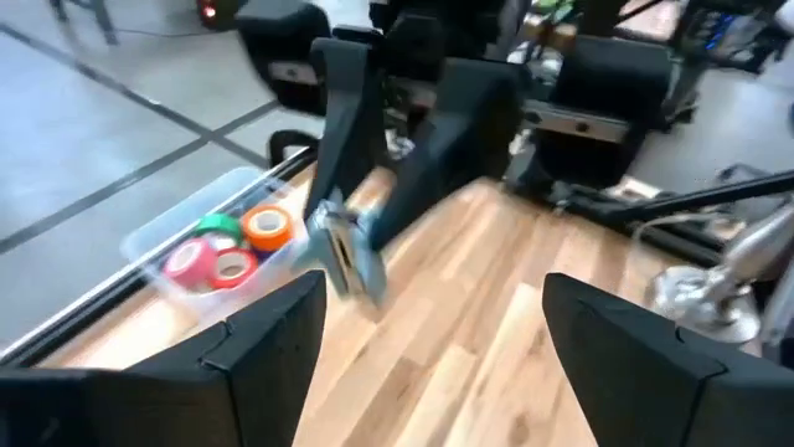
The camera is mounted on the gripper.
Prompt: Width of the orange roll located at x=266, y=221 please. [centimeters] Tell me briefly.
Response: About 6.2 centimeters, judging by the image.

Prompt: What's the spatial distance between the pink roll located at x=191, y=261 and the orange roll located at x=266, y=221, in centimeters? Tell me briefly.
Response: roughly 10.7 centimeters

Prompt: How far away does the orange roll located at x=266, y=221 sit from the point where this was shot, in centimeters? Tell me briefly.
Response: 55.2 centimeters.

